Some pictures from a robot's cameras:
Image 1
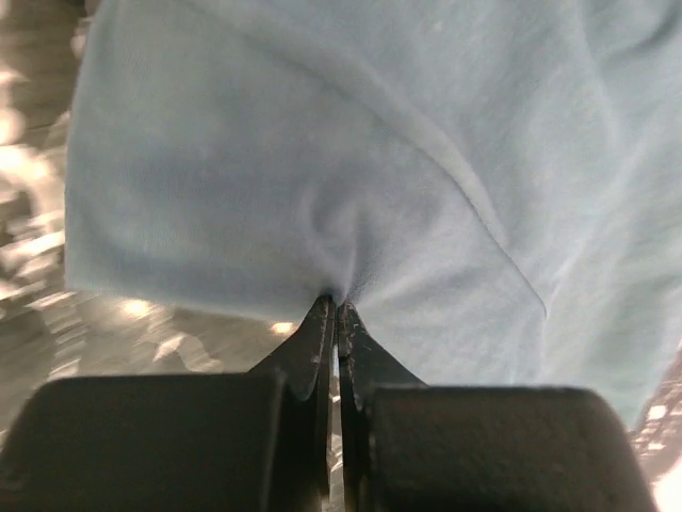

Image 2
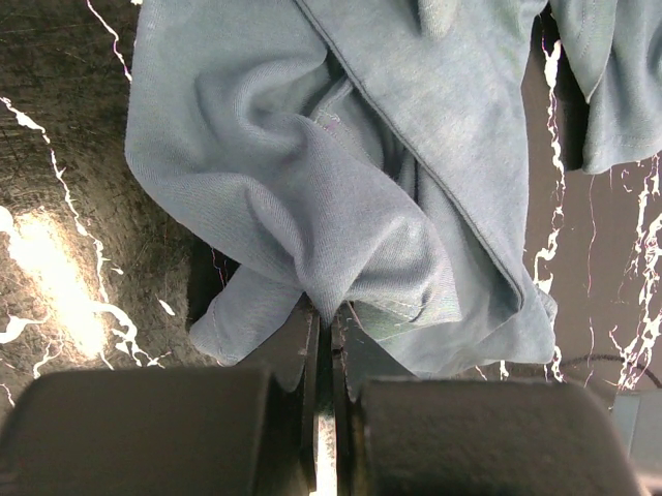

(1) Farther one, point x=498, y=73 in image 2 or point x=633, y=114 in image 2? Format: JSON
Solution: {"estimate": "point x=633, y=114 in image 2"}
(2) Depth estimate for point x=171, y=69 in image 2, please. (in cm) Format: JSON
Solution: {"estimate_cm": 14.1}
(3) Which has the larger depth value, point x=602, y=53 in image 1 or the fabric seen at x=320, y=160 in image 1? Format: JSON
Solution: {"estimate": "point x=602, y=53 in image 1"}
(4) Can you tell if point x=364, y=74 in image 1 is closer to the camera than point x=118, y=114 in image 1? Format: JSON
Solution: {"estimate": false}
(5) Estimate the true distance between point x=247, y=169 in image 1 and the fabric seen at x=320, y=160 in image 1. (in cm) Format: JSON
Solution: {"estimate_cm": 2.3}
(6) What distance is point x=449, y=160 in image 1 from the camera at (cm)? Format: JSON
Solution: {"estimate_cm": 15.3}
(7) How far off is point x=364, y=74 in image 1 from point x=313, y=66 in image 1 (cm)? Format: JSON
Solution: {"estimate_cm": 1.7}
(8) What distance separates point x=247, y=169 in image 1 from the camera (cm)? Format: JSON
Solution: {"estimate_cm": 12.5}
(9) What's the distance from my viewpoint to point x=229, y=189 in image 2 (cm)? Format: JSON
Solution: {"estimate_cm": 13.7}
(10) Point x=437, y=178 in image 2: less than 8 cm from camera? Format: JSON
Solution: {"estimate": false}
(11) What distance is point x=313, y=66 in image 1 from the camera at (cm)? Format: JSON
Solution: {"estimate_cm": 12.0}
